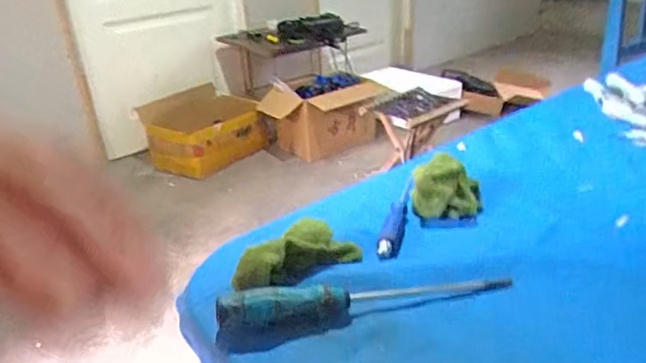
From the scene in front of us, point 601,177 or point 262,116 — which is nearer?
point 601,177

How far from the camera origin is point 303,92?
2398mm

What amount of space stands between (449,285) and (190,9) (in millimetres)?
2468

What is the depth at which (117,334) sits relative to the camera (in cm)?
142.1

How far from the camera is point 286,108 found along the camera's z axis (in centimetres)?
232.3

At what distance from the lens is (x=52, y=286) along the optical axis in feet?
4.927

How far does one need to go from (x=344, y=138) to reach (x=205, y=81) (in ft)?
2.767

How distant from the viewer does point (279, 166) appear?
7.688 feet

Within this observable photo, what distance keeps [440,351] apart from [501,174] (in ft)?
1.070

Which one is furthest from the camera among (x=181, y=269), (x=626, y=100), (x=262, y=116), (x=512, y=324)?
(x=262, y=116)

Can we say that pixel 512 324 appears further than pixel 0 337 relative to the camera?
No

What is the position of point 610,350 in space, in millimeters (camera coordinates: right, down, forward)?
(212, 124, 390)

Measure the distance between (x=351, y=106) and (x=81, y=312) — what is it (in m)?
1.236

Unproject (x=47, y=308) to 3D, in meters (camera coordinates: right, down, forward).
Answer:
(-0.744, 0.343, 1.433)

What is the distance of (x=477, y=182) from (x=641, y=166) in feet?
0.746

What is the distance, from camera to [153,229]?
1.880 metres

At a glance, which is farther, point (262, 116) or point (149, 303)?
point (262, 116)

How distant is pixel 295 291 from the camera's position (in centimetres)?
43.0

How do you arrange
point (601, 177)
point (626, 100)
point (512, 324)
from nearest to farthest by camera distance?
point (512, 324) < point (601, 177) < point (626, 100)

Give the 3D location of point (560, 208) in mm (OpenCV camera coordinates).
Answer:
(259, 30, 578)

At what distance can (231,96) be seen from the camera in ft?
8.490

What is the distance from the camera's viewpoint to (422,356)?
1.294ft

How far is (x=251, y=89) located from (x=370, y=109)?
725 millimetres
